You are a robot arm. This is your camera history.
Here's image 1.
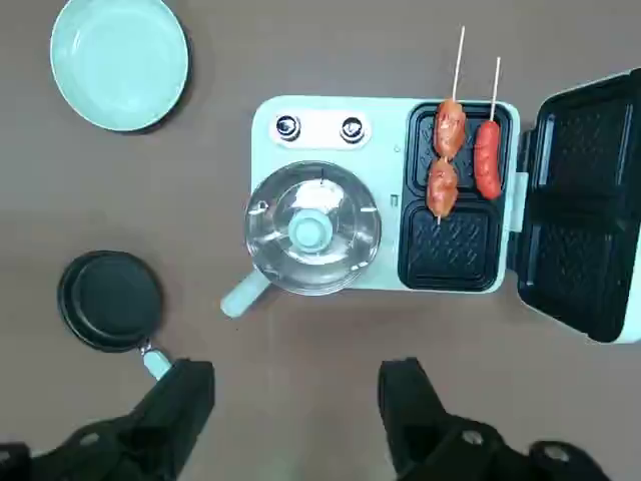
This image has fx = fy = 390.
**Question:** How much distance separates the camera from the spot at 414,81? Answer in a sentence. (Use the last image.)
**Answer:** Looking through the camera, the spot at 414,81 is about 54.8 cm away.

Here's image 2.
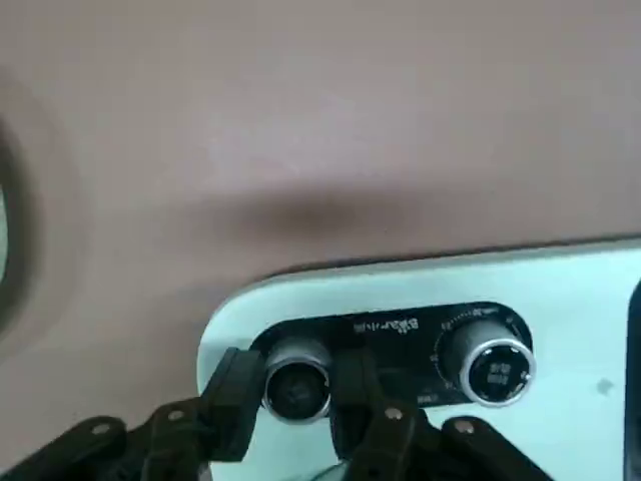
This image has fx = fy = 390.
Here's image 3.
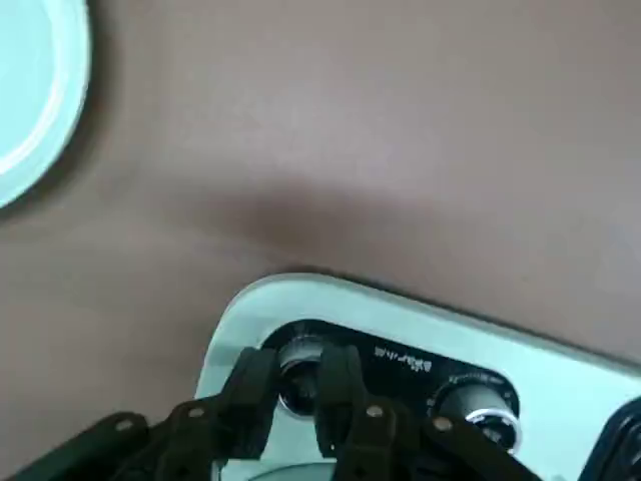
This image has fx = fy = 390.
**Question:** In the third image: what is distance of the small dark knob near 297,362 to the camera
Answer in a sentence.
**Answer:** The small dark knob near 297,362 lies at roughly 16.9 cm from the camera.

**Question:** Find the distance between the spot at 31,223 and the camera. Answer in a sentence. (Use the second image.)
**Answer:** Seen from the camera, the spot at 31,223 lies at a depth of 22.1 cm.

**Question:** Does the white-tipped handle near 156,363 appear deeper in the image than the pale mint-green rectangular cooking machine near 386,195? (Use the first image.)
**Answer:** Yes

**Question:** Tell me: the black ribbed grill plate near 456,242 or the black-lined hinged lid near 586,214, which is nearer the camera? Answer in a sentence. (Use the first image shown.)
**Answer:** Weighing the black ribbed grill plate near 456,242 against the black-lined hinged lid near 586,214 for camera distance, the nearer is the black-lined hinged lid.

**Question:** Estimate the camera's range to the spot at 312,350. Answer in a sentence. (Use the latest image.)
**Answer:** The estimated depth of the spot at 312,350 from the camera is 17.4 cm.

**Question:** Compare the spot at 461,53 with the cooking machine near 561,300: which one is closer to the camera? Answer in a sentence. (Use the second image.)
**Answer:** From the camera's viewpoint, the closer of the spot at 461,53 and the cooking machine near 561,300 is the cooking machine near 561,300.

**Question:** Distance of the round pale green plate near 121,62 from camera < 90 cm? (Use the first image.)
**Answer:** Yes

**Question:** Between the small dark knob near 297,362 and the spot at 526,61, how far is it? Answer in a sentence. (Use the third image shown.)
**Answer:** The distance separating the spot at 526,61 and the small dark knob near 297,362 is roughly 20.7 cm.

